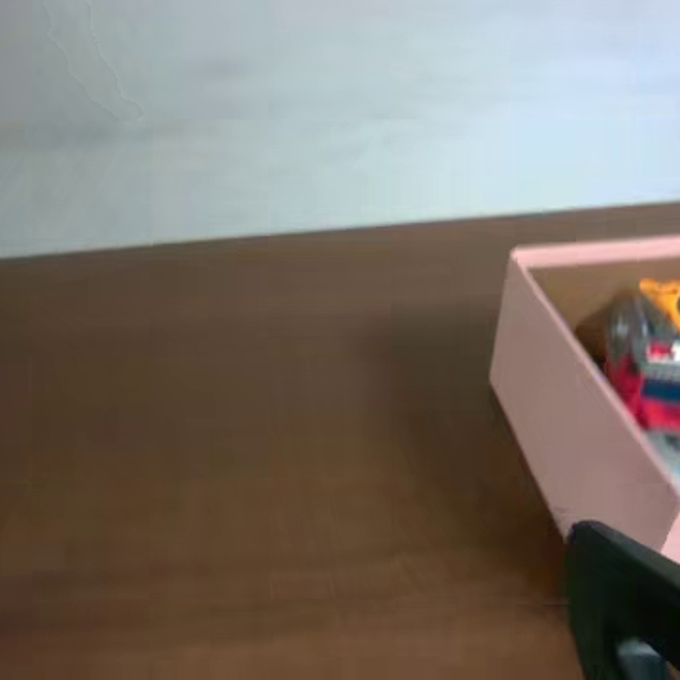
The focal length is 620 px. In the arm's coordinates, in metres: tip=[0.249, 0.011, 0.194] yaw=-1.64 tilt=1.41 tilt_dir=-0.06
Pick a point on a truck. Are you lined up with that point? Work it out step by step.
Truck: pixel (667, 378)
Where the gripper would land if it went straight down: below the image
Error right in the image ≈ 0.196 m
Error up in the image ≈ 0.191 m
Image right, in the arm's axes = (cos(yaw), sin(yaw)) = (cos(-1.64), sin(-1.64)) = (-0.069, -0.998)
Image up, in the arm's axes = (-sin(yaw), cos(yaw)) = (0.998, -0.069)
Move = error right * image right + error up * image up = 0.196 * (-0.069, -0.998) + 0.191 * (0.998, -0.069) = (0.177, -0.209) m
Target = tip + move = (0.249, 0.011) + (0.177, -0.209) = (0.426, -0.198) m
Length of the move = sqrt(0.177^2 + (-0.209)^2) = 0.274 m
Lined up (within 0.02 m)? 0.274 >= 0.02, so no
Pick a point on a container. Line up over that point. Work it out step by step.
Container: pixel (577, 425)
Where the gripper would land if it went straight down: below the image
Error right in the image ≈ 0.137 m
Error up in the image ≈ 0.160 m
Image right, in the arm's axes = (cos(yaw), sin(yaw)) = (cos(-1.64), sin(-1.64)) = (-0.069, -0.998)
Image up, in the arm's axes = (-sin(yaw), cos(yaw)) = (0.998, -0.069)
Move = error right * image right + error up * image up = 0.137 * (-0.069, -0.998) + 0.160 * (0.998, -0.069) = (0.150, -0.148) m
Target = tip + move = (0.249, 0.011) + (0.150, -0.148) = (0.399, -0.137) m
Length of the move = sqrt(0.150^2 + (-0.148)^2) = 0.211 m
Lined up to begin with (within 0.02 m)? 0.211 >= 0.02, so no
